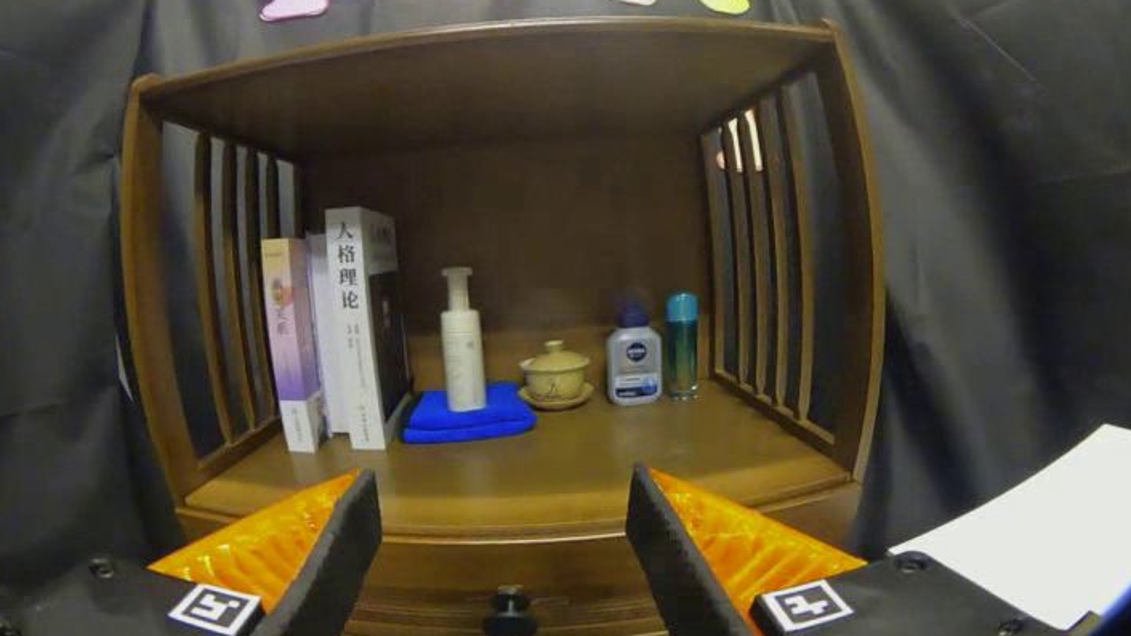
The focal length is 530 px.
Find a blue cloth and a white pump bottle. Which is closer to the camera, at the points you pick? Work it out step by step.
Blue cloth: at (502, 420), depth ≈ 50.0 cm
White pump bottle: at (458, 319), depth ≈ 55.6 cm
Comparison: 50.0 < 55.6
Answer: blue cloth
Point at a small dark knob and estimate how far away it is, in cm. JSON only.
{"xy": [508, 623], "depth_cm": 26.3}
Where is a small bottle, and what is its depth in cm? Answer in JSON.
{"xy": [680, 348], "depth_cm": 55.9}
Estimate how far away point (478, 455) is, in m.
0.449
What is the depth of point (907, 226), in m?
0.849
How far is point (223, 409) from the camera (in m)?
0.415
